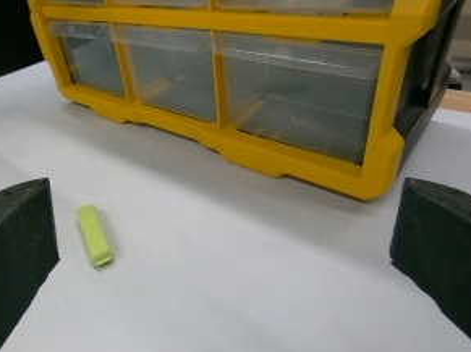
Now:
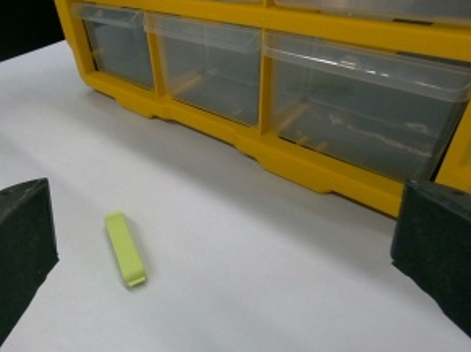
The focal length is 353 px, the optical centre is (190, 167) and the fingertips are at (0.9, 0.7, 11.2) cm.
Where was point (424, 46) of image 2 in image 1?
[339, 33]
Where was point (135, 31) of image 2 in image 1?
[106, 44]
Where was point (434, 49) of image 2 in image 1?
[347, 35]
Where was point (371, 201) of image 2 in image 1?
[320, 179]
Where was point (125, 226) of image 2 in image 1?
[94, 215]
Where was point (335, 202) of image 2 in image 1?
[289, 184]
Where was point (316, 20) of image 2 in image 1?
[252, 18]
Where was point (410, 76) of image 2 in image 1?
[331, 61]
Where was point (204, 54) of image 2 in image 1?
[172, 61]
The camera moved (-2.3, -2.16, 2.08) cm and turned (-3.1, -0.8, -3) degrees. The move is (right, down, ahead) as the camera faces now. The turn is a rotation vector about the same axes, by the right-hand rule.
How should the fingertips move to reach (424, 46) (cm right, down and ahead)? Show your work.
In image 1: (339, 33)
Lens distortion: small
Without the rotation = (339, 33) rotated by (3.1, 0.8, 3) degrees = (356, 18)
Shift in x = 356 - 424 = -68 px
Pixels from centre = 356 - 190 = 166 px
Depth = (focal length × move right - pixels from centre × move ahead) / shift = (353 × (-2.3) - 166 × 2.08) / (-68) = (-811.9 - 345.28) / (-68) = -1157.18 / (-68) = 17.0 cm
Right of the camera ≈ 11.4 cm
Down from the camera ≈ -6.0 cm
Offset = (right, down, depth) - fingertips = (11.4, -6.0, 17.0) - (0.9, 0.7, 11.2) = (10.5, -6.7, 5.8) cm
If I closed now, would that point be between the fingertips? no
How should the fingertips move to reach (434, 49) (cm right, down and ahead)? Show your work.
In image 1: (347, 35)
Lens distortion: small
Without the rotation = (347, 35) rotated by (3.1, 0.8, 3) degrees = (364, 21)
Shift in x = 364 - 434 = -70 px
Pixels from centre = 364 - 190 = 174 px
Depth = (focal length × move right - pixels from centre × move ahead) / shift = (353 × (-2.3) - 174 × 2.08) / (-70) = (-811.9 - 361.92) / (-70) = -1173.82 / (-70) = 16.8 cm
Right of the camera ≈ 11.8 cm
Down from the camera ≈ -5.7 cm
Offset = (right, down, depth) - fingertips = (11.8, -5.7, 16.8) - (0.9, 0.7, 11.2) = (10.9, -6.4, 5.6) cm
If I closed now, would that point be between the fingertips? no
